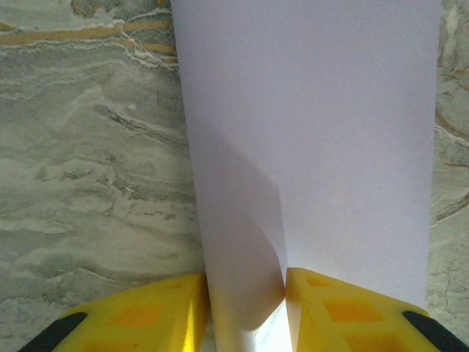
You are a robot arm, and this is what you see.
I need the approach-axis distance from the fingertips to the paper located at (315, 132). 2.2 cm in the pointing direction.
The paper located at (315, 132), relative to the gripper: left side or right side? It's right for the paper located at (315, 132).
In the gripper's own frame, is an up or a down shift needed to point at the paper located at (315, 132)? Shift up.
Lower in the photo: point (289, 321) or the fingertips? In the photo, point (289, 321) appears lower than the fingertips.
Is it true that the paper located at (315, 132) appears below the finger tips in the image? No.
